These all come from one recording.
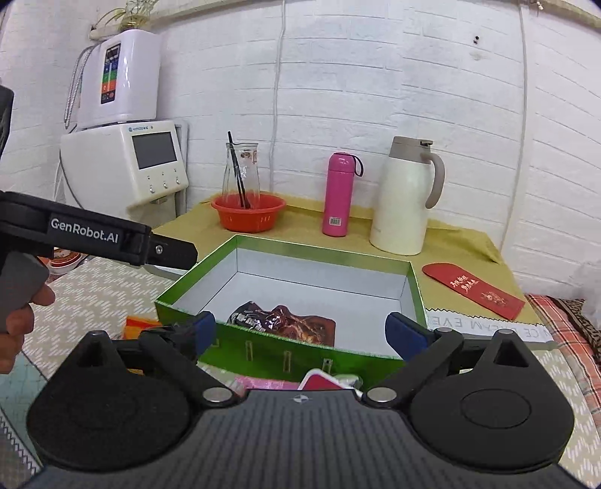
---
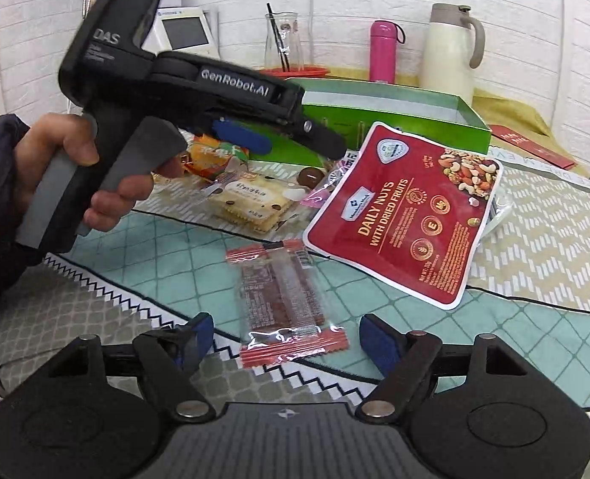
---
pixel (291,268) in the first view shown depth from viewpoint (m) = 0.438
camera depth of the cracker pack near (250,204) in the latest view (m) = 0.247
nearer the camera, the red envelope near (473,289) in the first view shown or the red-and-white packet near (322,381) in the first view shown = red-and-white packet
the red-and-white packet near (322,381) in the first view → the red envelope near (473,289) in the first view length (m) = 0.403
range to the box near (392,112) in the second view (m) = 0.271
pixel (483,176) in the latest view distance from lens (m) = 0.200
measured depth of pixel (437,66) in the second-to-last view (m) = 0.530
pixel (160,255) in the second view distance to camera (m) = 0.217
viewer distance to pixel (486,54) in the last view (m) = 0.569
